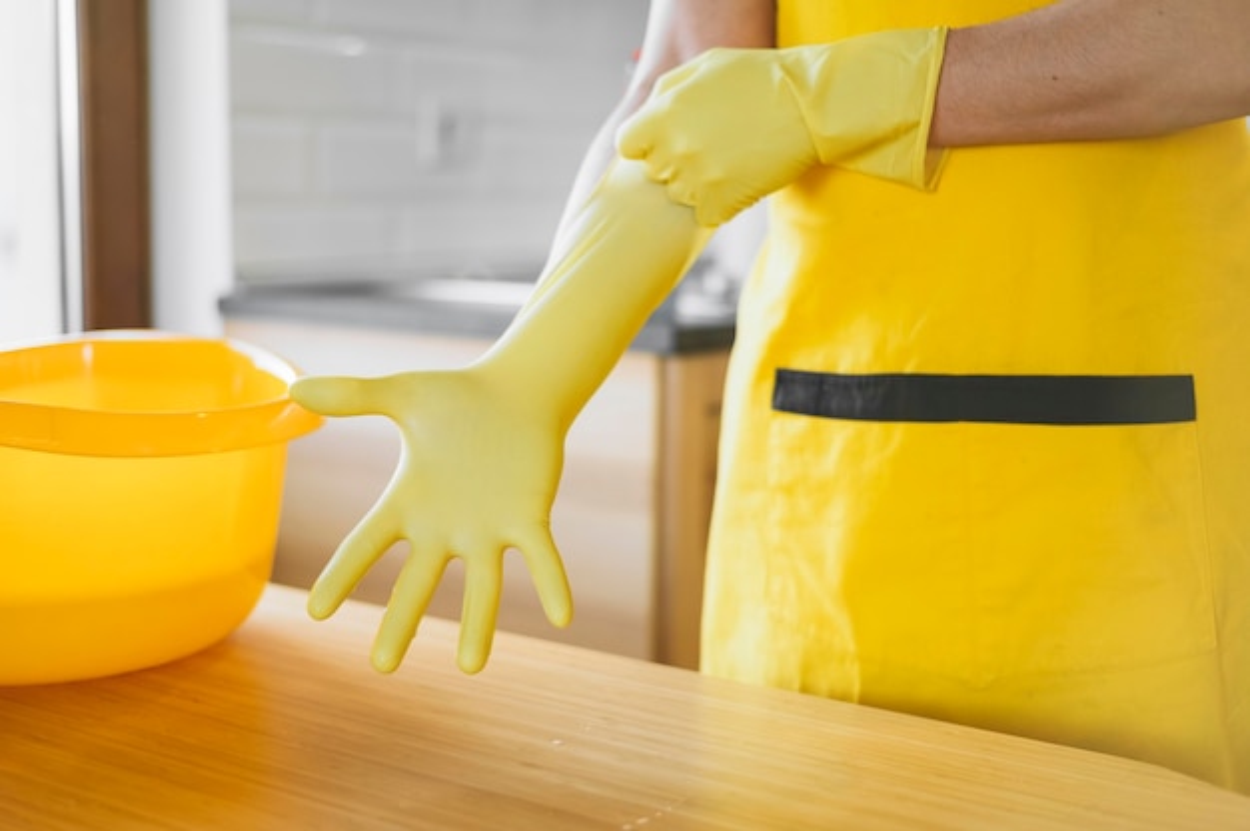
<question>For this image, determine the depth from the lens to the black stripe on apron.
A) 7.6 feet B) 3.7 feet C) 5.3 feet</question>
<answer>C</answer>
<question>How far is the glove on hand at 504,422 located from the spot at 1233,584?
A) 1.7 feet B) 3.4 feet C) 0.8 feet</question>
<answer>A</answer>
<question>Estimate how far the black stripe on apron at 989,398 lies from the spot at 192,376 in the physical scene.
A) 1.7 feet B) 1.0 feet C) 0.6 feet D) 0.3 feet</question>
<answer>A</answer>
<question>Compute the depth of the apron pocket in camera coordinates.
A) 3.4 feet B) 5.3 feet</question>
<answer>B</answer>
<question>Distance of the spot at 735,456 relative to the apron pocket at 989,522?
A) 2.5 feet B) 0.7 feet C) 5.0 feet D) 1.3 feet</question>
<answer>B</answer>
